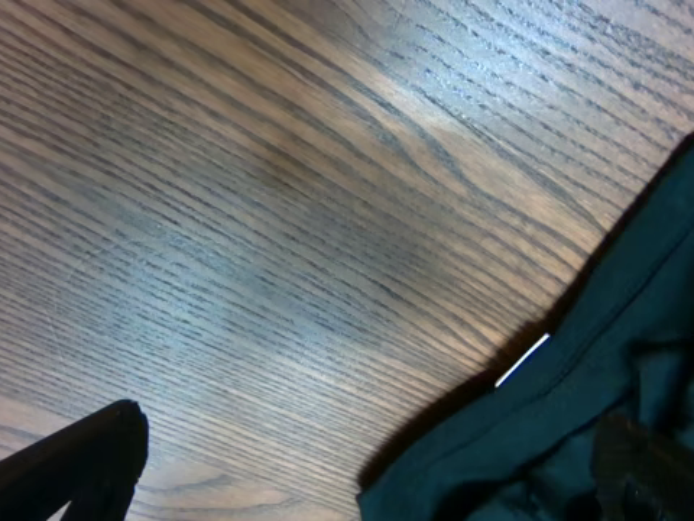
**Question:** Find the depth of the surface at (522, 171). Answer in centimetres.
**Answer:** About 13.9 centimetres from the camera.

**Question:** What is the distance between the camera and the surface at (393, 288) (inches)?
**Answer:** It's roughly 6.1 inches from the lens.

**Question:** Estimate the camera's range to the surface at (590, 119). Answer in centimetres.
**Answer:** About 13.2 centimetres from the camera.

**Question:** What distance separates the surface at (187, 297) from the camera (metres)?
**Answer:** 0.156 metres.

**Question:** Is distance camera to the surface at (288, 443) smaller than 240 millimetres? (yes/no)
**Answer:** Yes

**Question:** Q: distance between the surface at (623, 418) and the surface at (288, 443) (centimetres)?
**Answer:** Looks like 13.3 centimetres.

